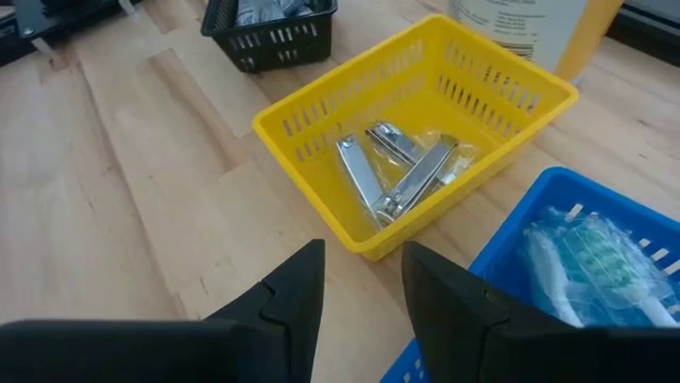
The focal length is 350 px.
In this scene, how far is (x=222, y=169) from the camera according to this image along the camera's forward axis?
10.62 inches

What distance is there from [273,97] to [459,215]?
18.8 centimetres

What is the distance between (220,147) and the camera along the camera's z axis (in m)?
0.283

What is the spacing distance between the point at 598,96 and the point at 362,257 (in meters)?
0.214

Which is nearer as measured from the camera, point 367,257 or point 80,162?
point 367,257

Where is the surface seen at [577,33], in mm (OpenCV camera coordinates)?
(149, -99, 212)

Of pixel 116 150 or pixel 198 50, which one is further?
pixel 198 50

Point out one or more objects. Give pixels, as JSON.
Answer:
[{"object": "blue basket", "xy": [499, 261]}]

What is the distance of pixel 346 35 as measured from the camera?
1.105 feet

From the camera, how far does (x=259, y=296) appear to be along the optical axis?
2.65 inches

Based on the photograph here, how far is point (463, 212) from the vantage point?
220mm

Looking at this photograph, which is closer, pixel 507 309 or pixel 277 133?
pixel 507 309

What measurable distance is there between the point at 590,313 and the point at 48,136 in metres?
0.434

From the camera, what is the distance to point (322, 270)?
0.297 ft

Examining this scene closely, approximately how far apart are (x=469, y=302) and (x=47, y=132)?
0.410 meters

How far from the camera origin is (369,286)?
0.204m

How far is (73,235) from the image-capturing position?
0.258 meters

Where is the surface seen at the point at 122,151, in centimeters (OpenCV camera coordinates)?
(-18.7, -3.7, 29.8)
